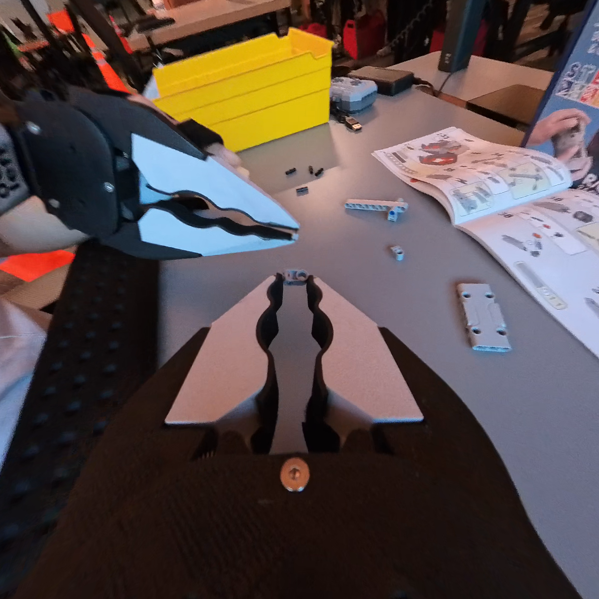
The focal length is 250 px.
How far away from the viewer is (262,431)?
174mm

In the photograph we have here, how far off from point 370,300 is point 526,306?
0.117 m

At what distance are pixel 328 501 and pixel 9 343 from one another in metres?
0.320

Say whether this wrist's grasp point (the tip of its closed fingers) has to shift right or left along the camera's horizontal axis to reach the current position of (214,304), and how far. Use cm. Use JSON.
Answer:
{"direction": "left", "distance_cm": 8.2}

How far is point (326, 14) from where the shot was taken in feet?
8.001

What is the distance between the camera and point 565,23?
1.860 meters

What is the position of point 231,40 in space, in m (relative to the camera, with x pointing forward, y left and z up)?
(1.206, 0.327, 1.243)

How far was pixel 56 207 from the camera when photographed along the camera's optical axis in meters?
0.159

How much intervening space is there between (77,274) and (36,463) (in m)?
0.189

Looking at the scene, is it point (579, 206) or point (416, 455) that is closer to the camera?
point (416, 455)

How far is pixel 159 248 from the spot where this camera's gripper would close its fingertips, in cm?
9.7

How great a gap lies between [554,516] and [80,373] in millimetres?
317

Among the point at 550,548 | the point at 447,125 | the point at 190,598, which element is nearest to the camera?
the point at 190,598

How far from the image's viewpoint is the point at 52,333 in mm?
229

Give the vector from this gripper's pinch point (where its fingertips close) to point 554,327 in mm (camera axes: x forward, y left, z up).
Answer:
(30, -187, -33)

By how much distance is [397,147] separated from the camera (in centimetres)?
36.1

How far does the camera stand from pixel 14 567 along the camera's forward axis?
134mm

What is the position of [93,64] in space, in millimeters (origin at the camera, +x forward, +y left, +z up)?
(4353, 3574, 4072)

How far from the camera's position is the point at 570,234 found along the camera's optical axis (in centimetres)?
21.9

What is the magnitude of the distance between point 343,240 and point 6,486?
1.038 feet

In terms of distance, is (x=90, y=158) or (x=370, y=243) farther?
(x=370, y=243)

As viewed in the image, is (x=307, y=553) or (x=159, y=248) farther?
(x=159, y=248)

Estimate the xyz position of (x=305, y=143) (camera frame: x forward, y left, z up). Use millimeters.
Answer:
(420, -10, 260)

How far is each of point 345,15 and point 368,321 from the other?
14.283ft

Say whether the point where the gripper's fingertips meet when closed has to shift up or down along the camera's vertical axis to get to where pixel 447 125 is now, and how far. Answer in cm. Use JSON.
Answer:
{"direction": "up", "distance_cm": 24.7}

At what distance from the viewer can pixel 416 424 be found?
6.3 centimetres

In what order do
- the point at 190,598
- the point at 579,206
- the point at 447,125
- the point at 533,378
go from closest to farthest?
the point at 190,598
the point at 533,378
the point at 579,206
the point at 447,125
